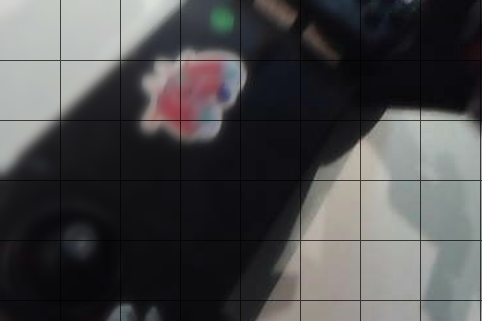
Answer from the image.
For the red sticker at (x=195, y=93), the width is 3.5 cm.
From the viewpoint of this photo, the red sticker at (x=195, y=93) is 22.0 cm away.
